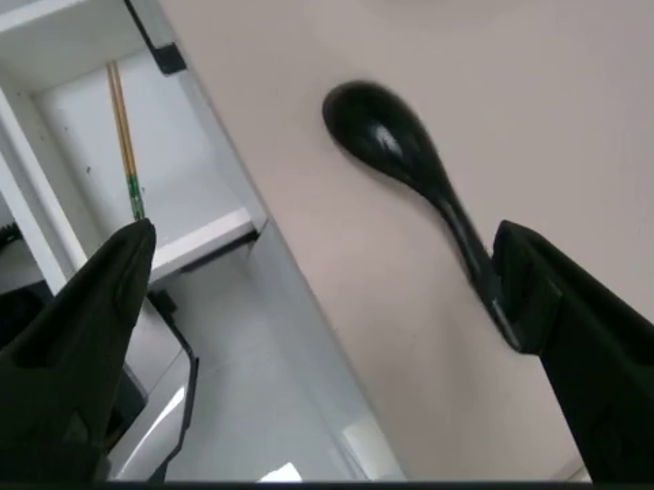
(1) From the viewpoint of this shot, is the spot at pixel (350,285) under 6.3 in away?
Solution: No
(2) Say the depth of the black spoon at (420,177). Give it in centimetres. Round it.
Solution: Maybe 21 cm.
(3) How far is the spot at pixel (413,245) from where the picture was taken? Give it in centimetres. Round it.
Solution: About 23 cm from the camera.
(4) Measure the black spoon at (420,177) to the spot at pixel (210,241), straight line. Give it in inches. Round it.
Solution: My estimate is 13 in.
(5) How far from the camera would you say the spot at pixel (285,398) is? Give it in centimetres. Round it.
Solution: I'd estimate 95 cm.
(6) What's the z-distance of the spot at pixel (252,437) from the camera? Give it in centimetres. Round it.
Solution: I'd say 93 cm.
